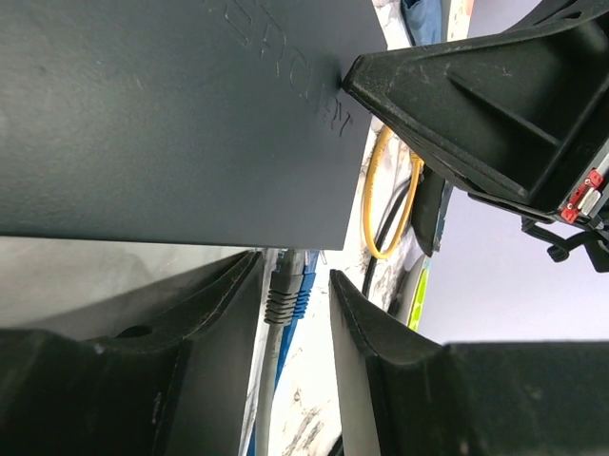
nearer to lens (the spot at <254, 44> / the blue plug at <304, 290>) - the spot at <254, 44>
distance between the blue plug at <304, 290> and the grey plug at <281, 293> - 15 millimeters
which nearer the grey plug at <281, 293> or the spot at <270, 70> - the spot at <270, 70>
